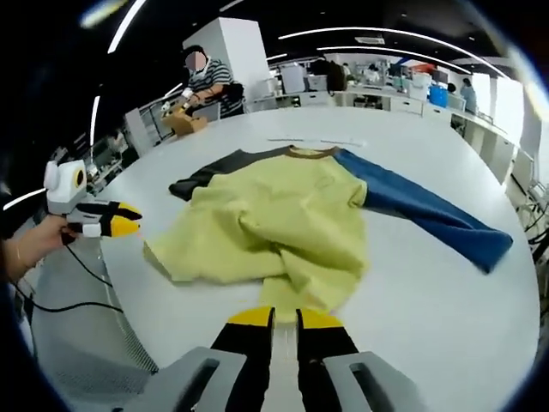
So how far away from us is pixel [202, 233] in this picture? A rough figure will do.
254 millimetres, roughly.
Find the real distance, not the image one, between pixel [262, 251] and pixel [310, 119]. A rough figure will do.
Best guess: 633 millimetres.
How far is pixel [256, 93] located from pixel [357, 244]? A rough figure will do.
3139 millimetres or so.
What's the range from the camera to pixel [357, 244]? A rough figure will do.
About 193 millimetres.
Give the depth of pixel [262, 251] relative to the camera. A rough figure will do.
Approximately 214 millimetres.
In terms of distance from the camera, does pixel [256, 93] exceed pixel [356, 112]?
Yes
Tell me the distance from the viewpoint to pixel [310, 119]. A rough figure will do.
The camera is 639 millimetres from pixel [310, 119].
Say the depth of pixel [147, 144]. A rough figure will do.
It's roughly 4029 millimetres from the lens.
